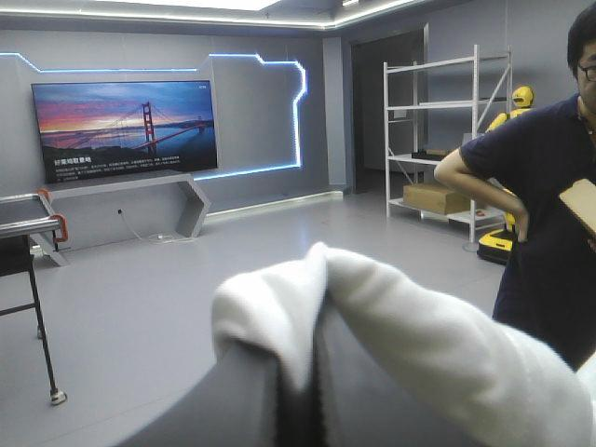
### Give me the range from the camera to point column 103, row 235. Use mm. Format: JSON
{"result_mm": 3971}

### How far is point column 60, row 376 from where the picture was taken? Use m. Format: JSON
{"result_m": 2.213}

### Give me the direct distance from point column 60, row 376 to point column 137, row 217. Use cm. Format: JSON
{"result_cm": 201.3}

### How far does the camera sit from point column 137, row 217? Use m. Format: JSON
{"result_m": 4.084}

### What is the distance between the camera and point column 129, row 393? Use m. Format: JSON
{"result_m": 2.052}

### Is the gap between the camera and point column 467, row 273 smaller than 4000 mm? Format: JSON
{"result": true}

